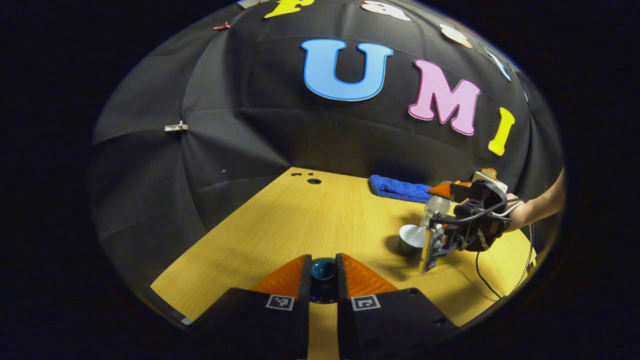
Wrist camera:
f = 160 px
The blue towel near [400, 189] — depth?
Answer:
0.619 m or so.
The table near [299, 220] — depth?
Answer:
0.377 m or so.
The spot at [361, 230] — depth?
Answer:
0.363 m or so.
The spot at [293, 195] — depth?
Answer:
0.508 m or so.
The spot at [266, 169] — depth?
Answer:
0.730 m or so.
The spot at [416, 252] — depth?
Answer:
0.267 m or so.
